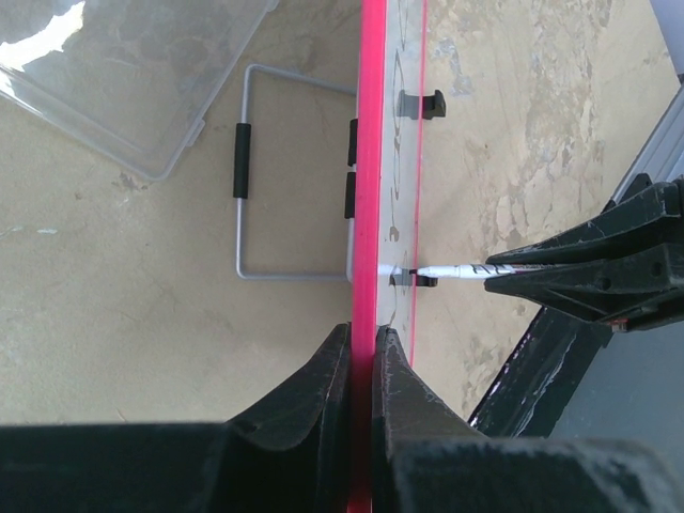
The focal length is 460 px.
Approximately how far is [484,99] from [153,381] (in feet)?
1.245

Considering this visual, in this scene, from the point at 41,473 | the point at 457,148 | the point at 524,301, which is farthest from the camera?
the point at 524,301

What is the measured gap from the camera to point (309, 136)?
361mm

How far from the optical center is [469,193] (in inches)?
17.37

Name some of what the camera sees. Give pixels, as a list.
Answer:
- clear plastic case (91, 75)
- wire stand (242, 214)

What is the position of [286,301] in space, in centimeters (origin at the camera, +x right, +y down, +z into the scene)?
(-4.1, 3.5, 36.0)

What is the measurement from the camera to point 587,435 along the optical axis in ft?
1.772

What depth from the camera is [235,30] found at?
0.333 m

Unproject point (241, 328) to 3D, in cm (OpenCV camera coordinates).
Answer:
(-7.3, 5.3, 34.6)

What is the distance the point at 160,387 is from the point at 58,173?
0.149 m

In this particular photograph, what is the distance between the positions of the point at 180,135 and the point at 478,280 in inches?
11.75

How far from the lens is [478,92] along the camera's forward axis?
1.442ft

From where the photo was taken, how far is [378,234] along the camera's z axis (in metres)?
0.116

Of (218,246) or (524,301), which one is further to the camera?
(524,301)

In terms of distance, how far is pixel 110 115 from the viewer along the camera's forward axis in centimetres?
30.2

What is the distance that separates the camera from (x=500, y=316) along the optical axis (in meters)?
0.469

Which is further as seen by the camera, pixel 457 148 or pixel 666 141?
pixel 666 141

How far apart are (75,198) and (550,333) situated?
0.467 m
